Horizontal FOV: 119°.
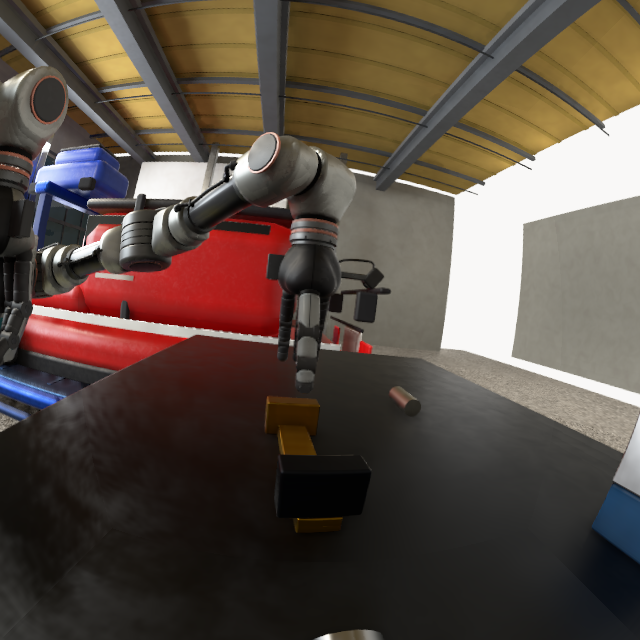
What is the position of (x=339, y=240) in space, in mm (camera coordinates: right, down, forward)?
(527, -2149, 8136)

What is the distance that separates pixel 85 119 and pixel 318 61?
5818 mm

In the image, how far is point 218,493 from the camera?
259 mm

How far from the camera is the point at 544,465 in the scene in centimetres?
34.3

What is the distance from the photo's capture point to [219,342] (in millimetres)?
1097

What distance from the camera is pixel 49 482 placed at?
18.4 cm

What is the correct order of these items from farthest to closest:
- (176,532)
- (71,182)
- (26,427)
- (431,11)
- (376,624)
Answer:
(71,182), (431,11), (26,427), (176,532), (376,624)

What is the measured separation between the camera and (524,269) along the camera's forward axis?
899.7cm

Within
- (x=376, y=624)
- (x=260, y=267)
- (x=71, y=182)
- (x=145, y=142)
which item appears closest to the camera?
(x=376, y=624)

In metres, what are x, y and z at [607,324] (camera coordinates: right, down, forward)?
(7.351, 0.115, 5.449)

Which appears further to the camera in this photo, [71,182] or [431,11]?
[71,182]

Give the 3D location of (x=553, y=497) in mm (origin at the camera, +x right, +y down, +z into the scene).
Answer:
(289, 220, 259)

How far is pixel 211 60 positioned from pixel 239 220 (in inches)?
165.87

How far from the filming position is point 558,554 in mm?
163

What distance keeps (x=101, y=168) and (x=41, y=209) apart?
116.8 centimetres

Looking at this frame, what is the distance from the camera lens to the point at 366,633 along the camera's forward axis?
3.70 inches

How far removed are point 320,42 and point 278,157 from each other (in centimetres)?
485.0

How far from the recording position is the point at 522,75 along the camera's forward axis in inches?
111.89

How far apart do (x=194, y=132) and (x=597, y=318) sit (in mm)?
11061

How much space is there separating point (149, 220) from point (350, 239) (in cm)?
805.2

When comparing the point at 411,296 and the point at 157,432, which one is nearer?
the point at 157,432

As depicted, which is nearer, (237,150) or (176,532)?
(176,532)

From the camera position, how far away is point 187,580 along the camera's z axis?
0.474ft
